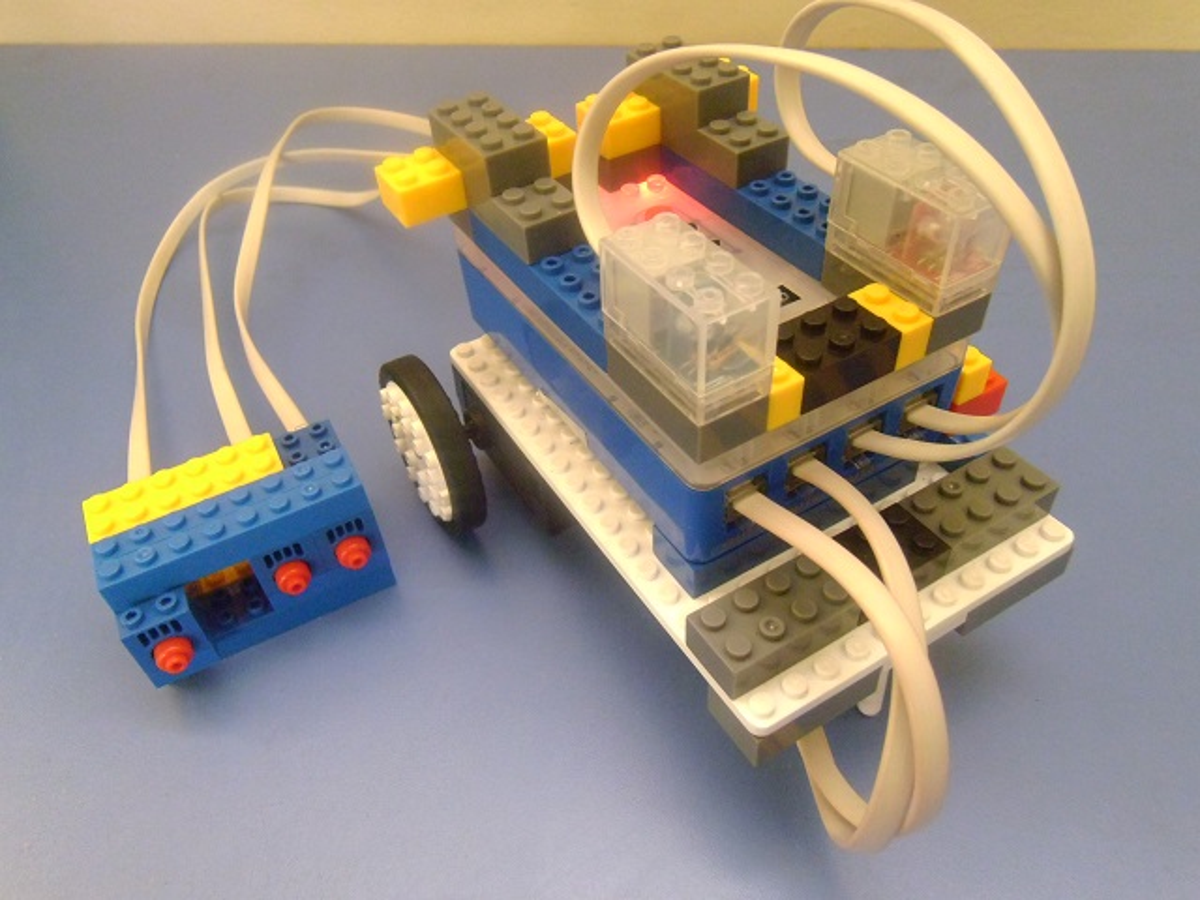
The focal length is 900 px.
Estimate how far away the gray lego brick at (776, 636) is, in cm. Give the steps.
Edge pixels: (702, 665), (838, 585)
Physical span ≈ 3.2 cm
Apparent span = sqrt((838 - 702)^2 + (665 - 585)^2) = 158 px
Distance = focal length * physical span / apparent span = 900 * 3.2 / 158 = 18.2 cm
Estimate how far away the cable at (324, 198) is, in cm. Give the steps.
Edge pixels: (418, 116), (283, 428)
Physical span ≈ 11.2 cm
Apparent span = sqrt((418 - 283)^2 + (428 - 116)^2) = 340 px
Distance = focal length * physical span / apparent span = 900 * 11.2 / 340 = 29.6 cm
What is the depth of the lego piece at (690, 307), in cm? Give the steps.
Edge pixels: (689, 223), (690, 419)
Physical span ≈ 3.6 cm
Apparent span = sqrt((690 - 689)^2 + (419 - 223)^2) = 196 px
Distance = focal length * physical span / apparent span = 900 * 3.6 / 196 = 16.5 cm
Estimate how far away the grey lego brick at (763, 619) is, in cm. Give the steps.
Edge pixels: (702, 666), (839, 586)
Physical span ≈ 3.2 cm
Apparent span = sqrt((839 - 702)^2 + (666 - 586)^2) = 159 px
Distance = focal length * physical span / apparent span = 900 * 3.2 / 159 = 18.1 cm
